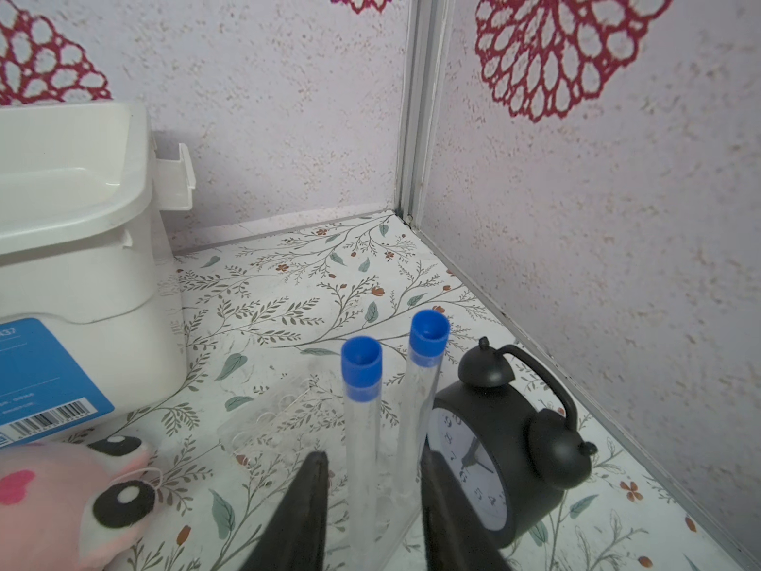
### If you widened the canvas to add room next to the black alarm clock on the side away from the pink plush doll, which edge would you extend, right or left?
Right

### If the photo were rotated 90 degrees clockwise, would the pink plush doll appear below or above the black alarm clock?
Above

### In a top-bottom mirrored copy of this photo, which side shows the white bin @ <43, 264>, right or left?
Left

